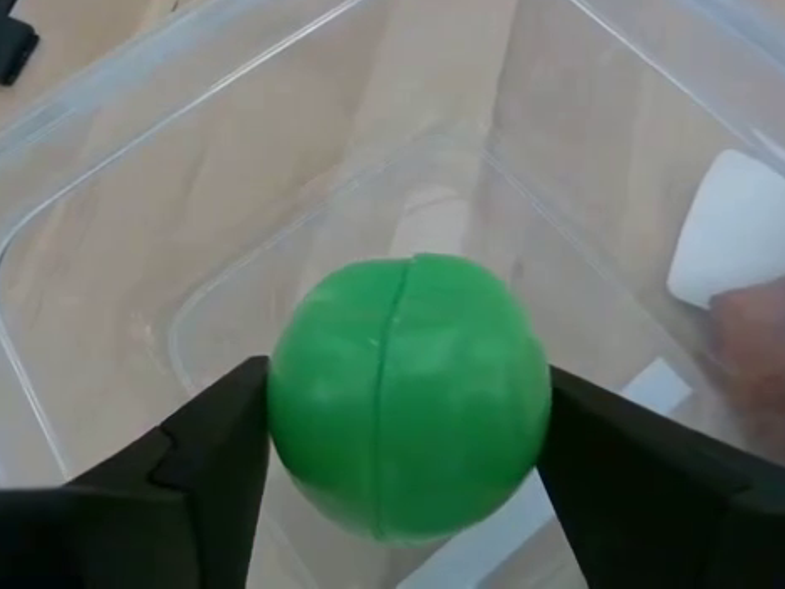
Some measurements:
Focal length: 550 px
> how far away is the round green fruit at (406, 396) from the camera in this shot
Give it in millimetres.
Close to 77 mm.
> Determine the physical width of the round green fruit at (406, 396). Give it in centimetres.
4.6 cm wide.
